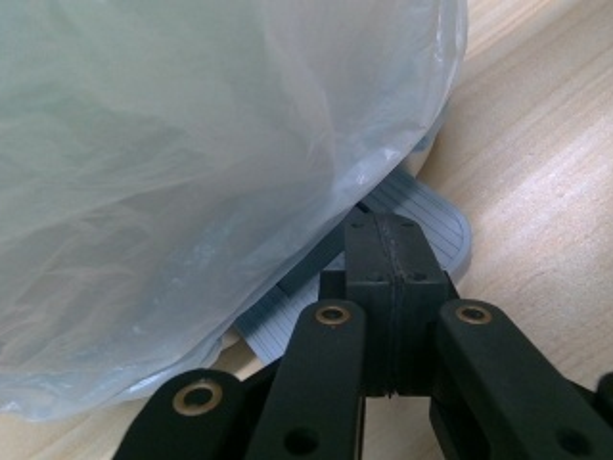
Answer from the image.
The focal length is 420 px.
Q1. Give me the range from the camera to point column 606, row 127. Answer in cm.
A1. 12

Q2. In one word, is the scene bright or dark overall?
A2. Bright

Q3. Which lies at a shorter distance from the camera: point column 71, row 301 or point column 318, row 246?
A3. point column 71, row 301

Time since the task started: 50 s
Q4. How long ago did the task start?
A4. The task started 50 seconds ago.

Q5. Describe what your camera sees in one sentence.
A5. A black gripper reaches over a grey ribbed piece that is partly covered by a translucent whitish plastic bag, on a pale wood-grain surface.

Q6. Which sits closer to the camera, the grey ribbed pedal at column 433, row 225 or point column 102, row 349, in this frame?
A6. point column 102, row 349

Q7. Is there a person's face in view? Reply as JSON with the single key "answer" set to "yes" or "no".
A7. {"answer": "no"}

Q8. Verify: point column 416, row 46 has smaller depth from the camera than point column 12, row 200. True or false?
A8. False.

